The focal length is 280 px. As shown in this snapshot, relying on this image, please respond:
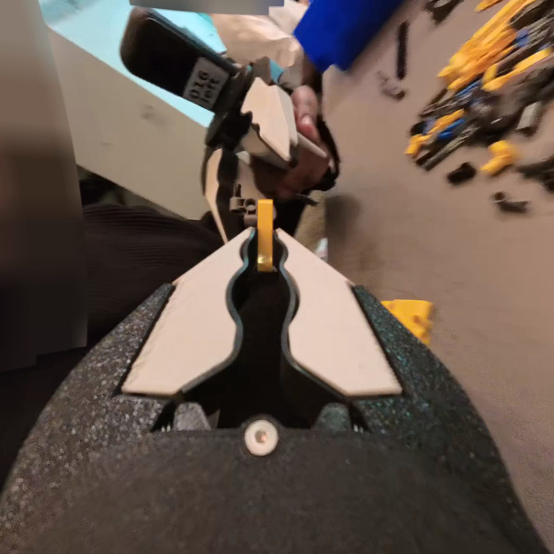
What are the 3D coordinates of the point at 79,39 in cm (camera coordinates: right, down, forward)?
(-220.1, -263.7, 288.0)

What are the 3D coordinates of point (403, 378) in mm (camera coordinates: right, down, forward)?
(30, 24, 70)

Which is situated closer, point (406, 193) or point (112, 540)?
point (112, 540)

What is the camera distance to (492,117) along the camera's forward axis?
166 mm

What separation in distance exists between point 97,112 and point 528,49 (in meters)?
4.333

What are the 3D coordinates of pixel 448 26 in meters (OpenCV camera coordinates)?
(0.161, -0.237, 0.255)

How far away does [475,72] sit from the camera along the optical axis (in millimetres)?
198

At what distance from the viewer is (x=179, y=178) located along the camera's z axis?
12.531 feet

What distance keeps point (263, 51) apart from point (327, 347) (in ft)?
3.272

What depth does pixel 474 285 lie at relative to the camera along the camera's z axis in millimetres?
153

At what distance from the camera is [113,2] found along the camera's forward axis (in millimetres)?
3320

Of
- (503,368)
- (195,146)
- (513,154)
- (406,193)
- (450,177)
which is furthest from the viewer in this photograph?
(195,146)

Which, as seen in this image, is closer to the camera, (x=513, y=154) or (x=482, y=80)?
(x=513, y=154)

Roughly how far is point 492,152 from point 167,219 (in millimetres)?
323

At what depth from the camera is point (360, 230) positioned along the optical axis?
0.817 ft

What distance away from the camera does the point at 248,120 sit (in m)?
0.217

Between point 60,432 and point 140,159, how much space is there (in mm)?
4308

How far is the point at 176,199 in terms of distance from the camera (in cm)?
396.7

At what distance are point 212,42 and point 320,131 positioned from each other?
5366 mm

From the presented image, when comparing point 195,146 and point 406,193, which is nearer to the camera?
point 406,193

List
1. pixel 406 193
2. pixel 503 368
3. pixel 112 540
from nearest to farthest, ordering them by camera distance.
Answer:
1. pixel 112 540
2. pixel 503 368
3. pixel 406 193

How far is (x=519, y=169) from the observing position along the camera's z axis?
149 mm

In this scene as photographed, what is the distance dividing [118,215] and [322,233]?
24.3 cm
